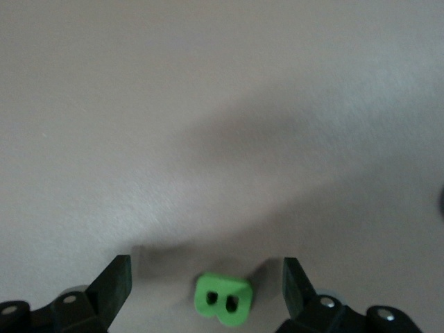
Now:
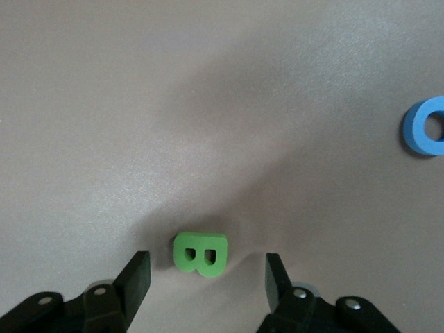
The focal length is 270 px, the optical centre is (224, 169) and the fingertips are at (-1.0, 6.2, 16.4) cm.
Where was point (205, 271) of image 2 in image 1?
[225, 319]
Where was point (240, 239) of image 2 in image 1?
[265, 287]
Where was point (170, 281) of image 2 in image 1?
[184, 321]
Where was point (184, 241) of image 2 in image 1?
[207, 284]
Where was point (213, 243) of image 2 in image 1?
[236, 288]
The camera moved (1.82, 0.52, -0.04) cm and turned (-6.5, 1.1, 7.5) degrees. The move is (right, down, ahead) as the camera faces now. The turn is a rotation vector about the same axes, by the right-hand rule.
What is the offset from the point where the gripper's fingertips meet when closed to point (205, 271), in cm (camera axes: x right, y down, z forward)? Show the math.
In image 1: (225, 319)
Lens distortion: small
Without the rotation = (225, 319) rotated by (6.5, -1.1, -7.5) degrees = (236, 280)
Disparity in x = 236 - 205 = 31 px
Pixels from centre = 236 - 224 = 12 px
Depth = (focal length · move right - pixels from centre · move ahead) / disparity = (270 · 1.82 - 12 · (-0.04)) / 31 = (491.4 - (-0.48)) / 31 = 491.88 / 31 = 15.9 cm
Right of the camera = (x - centre x) · depth / focal length = (205 - 224) · 15.9 / 270 = -1.1 cm
Down from the camera = (y - centre y) · depth / focal length = (271 - 169) · 15.9 / 270 = 6.0 cm
Offset = (right, down, depth) - fingertips = (-1.1, 6.0, 15.9) - (-1.0, 6.2, 16.4) = (-0.1, -0.2, -0.5) cm
Between the fingers? yes
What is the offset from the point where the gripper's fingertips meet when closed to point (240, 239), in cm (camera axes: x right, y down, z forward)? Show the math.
In image 1: (265, 287)
Lens distortion: small
Without the rotation = (265, 287) rotated by (6.5, -1.1, -7.5) degrees = (271, 246)
Disparity in x = 271 - 240 = 31 px
Pixels from centre = 271 - 224 = 47 px
Depth = (focal length · move right - pixels from centre · move ahead) / disparity = (270 · 1.82 - 47 · (-0.04)) / 31 = (491.4 - (-1.88)) / 31 = 493.28 / 31 = 15.9 cm
Right of the camera = (x - centre x) · depth / focal length = (240 - 224) · 15.9 / 270 = 0.9 cm
Down from the camera = (y - centre y) · depth / focal length = (239 - 169) · 15.9 / 270 = 4.1 cm
Offset = (right, down, depth) - fingertips = (0.9, 4.1, 15.9) - (-1.0, 6.2, 16.4) = (1.9, -2.1, -0.5) cm
Between the fingers? no
